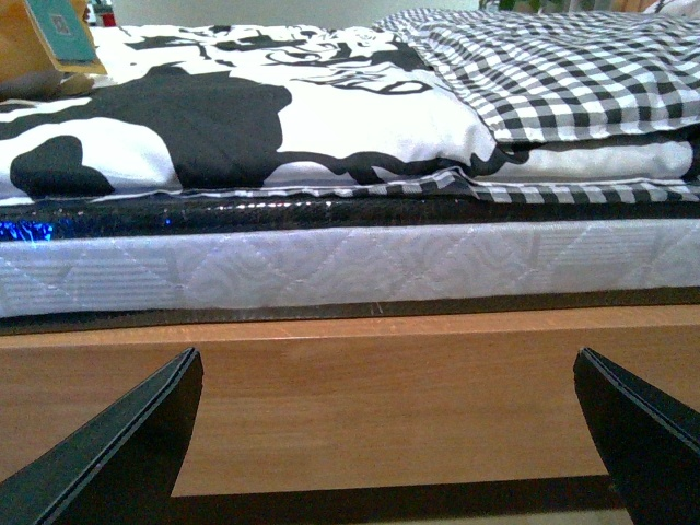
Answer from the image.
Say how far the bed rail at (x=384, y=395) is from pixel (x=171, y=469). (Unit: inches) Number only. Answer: 9.5
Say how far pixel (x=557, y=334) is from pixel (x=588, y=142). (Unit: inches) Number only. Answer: 5.4
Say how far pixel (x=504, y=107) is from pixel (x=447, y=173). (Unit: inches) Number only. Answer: 3.1
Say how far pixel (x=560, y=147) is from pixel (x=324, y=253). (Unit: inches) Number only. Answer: 7.1
